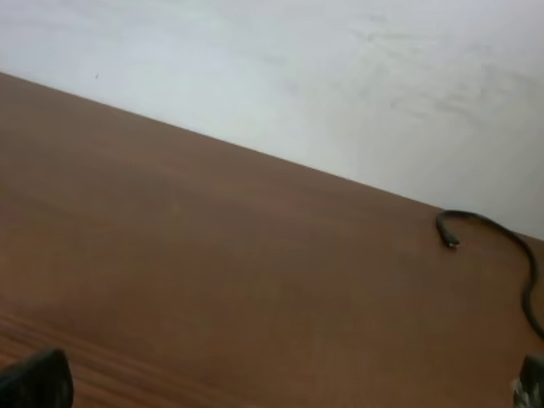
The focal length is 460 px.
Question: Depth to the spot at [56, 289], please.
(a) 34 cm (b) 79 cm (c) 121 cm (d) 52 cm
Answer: a

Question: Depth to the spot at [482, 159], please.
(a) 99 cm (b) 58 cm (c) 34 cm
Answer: b

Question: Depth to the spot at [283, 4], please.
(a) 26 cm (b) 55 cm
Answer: b

